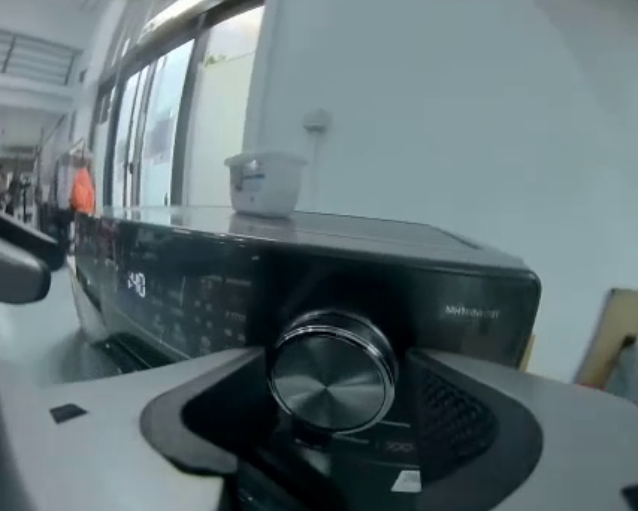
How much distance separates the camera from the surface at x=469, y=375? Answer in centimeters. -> Maybe 5.6 cm.
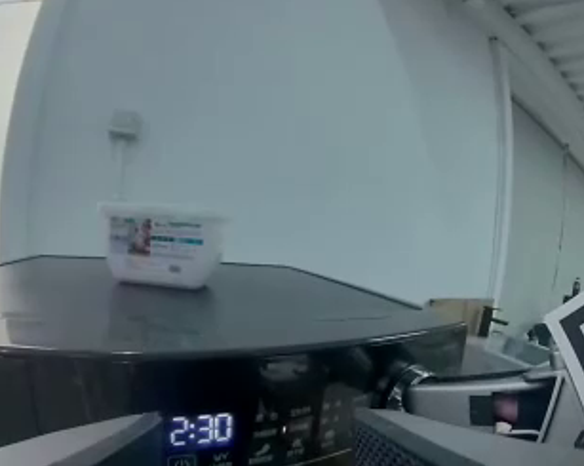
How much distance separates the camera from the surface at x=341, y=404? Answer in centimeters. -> Maybe 18.9 cm.
